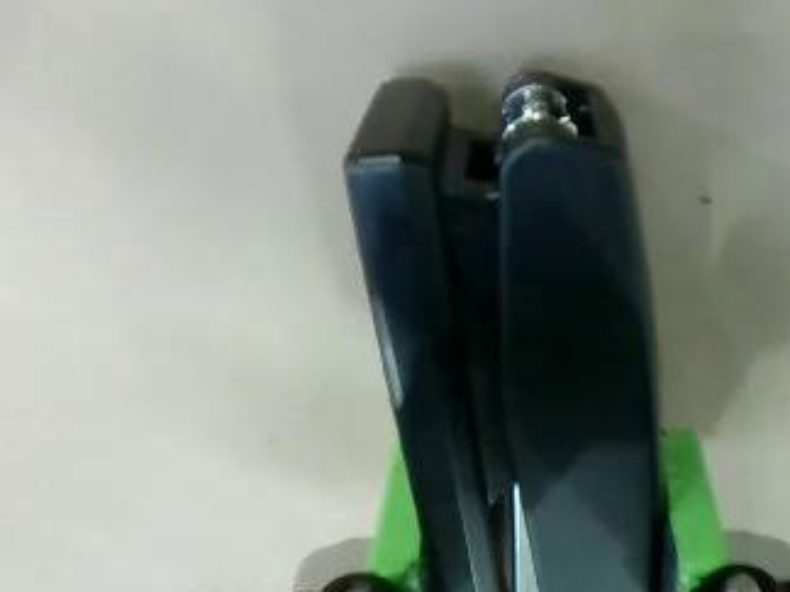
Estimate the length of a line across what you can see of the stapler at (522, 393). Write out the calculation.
Real size ~ 3.4 cm
Opposite edges: (397, 419), (655, 367)
Size in the image = sqrt((655 - 397)**2 + (419 - 367)**2) = 263 px
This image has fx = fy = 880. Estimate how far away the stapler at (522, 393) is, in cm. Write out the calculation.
Depth = focal length * real size / size in the image = 880 * 3.4 / 263 = 11.4 cm
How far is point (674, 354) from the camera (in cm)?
15.3
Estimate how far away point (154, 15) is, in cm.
12.6
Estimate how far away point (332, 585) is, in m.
0.105
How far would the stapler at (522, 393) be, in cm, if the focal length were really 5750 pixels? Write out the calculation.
Depth = focal length * real size / size in the image = 5750 * 3.4 / 263 = 74.3 cm
